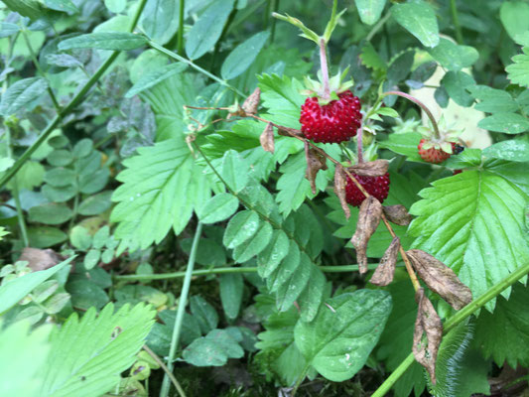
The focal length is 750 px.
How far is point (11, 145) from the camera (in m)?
0.236
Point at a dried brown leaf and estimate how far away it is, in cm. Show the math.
Position in the image: (428, 330)
Opposite edges: (422, 288), (434, 384)
Size in pixels = sqrt((434 - 422)^2 + (384 - 288)^2) = 97 px
Actual size: about 2.1 cm
Distance from the camera = focal length * actual size / size in pixels = 750 * 2.1 / 97 = 16.2 cm
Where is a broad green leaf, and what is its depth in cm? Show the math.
Position in the image: (158, 193)
Opposite edges: (126, 244), (188, 147)
Size in pixels = sqrt((188 - 126)^2 + (244 - 147)^2) = 115 px
Actual size: about 3.3 cm
Distance from the camera = focal length * actual size / size in pixels = 750 * 3.3 / 115 = 21.5 cm
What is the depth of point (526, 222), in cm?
17.5
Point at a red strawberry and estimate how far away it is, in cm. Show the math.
Position in the image: (331, 118)
Opposite edges: (302, 125), (359, 112)
Size in pixels = sqrt((359 - 302)^2 + (125 - 112)^2) = 58 px
Actual size: about 1.4 cm
Distance from the camera = focal length * actual size / size in pixels = 750 * 1.4 / 58 = 18.1 cm
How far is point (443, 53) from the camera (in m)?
0.213
